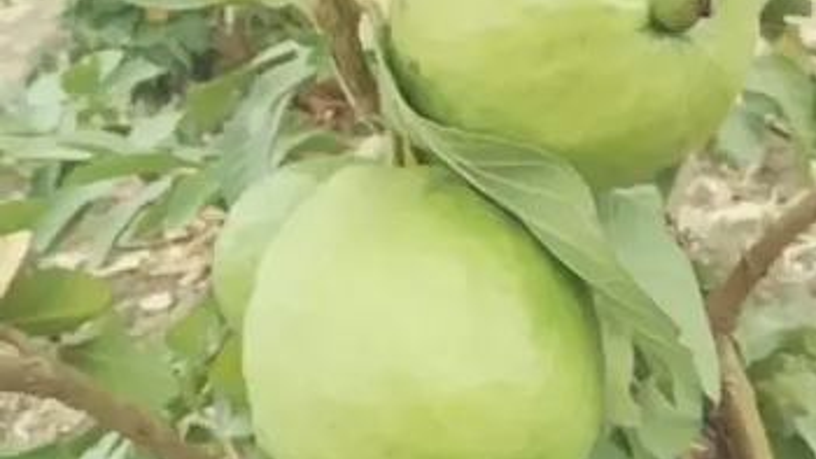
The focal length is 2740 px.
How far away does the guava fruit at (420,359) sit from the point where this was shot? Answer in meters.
I'd estimate 0.572 m.
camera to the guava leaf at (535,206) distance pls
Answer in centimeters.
57.4 cm from the camera.
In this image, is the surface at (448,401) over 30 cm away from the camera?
Yes
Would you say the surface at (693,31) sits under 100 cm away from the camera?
Yes
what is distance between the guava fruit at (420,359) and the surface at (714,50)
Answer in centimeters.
Approximately 9.1 cm.
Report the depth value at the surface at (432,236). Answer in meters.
Close to 0.581 m.
